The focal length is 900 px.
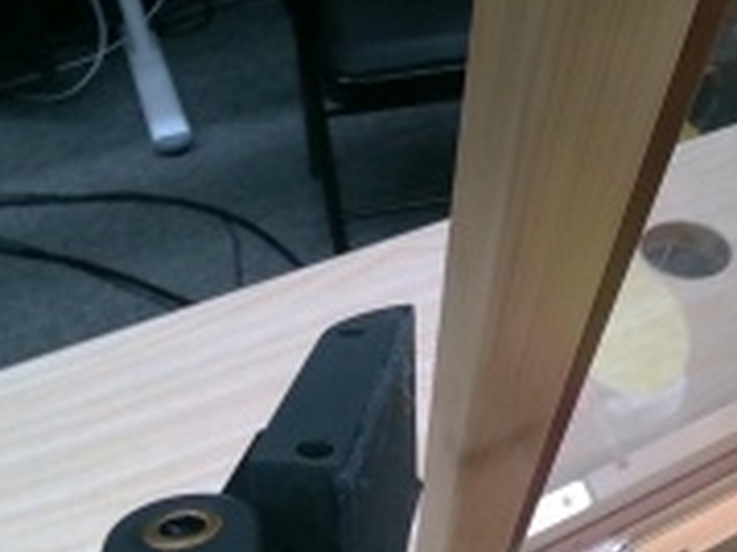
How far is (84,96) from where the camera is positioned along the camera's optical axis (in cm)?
196.6

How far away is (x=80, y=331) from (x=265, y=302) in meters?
1.03

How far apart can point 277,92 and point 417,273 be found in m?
1.51

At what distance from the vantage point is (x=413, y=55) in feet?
3.70

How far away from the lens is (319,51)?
3.784ft

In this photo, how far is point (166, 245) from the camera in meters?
1.57

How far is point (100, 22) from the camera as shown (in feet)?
6.48

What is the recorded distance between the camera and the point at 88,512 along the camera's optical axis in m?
0.38

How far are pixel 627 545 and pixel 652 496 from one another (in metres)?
0.02

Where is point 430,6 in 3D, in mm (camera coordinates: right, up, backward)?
(86, 353, -1203)

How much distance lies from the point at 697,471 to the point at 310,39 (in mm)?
963

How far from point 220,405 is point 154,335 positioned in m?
0.06

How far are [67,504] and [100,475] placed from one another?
0.02m

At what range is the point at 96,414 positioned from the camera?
16.68 inches

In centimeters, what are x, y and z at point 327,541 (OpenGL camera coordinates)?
(-0.3, -2.2, -7.4)

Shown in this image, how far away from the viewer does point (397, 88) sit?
1139 millimetres

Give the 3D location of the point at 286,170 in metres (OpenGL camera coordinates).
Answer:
(-0.142, 0.190, -1.709)

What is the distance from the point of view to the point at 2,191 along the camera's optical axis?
1.73 m
